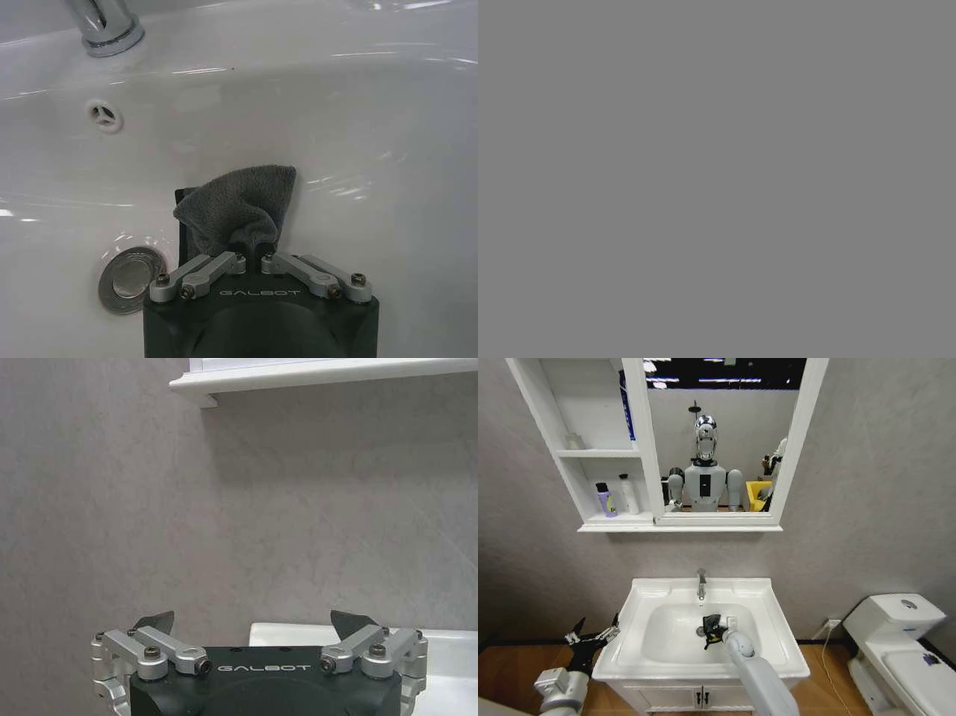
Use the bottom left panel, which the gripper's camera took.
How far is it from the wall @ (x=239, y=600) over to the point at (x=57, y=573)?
roughly 347 mm

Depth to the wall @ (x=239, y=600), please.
roughly 582 mm

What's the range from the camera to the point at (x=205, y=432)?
roughly 533 mm

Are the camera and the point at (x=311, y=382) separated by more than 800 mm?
no

